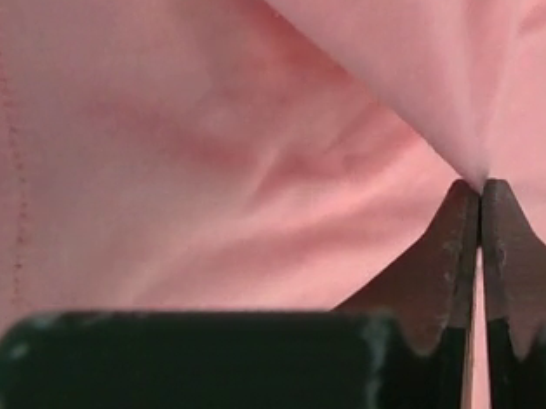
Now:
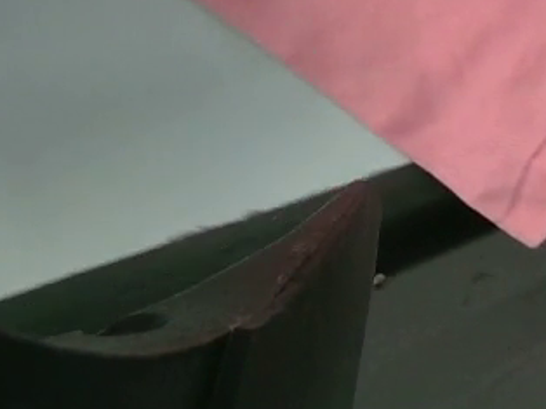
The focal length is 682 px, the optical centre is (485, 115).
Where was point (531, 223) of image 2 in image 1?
out of view
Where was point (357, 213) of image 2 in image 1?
on the gripper
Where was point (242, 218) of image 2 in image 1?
out of view
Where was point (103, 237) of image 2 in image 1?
out of view
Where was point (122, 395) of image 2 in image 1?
on the gripper
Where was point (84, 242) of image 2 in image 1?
out of view
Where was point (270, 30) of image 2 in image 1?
out of view
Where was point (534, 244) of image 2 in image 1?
out of view
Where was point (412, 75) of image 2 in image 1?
out of view
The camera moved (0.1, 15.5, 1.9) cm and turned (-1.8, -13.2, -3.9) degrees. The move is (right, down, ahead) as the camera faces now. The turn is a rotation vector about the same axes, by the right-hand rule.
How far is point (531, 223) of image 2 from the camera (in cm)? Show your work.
In image 1: out of view, so can't triangulate
Depth by eye ~ 25.1 cm
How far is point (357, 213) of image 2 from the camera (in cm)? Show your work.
In image 1: it moves with the camera, so can't triangulate
Depth by eye ~ 12.5 cm
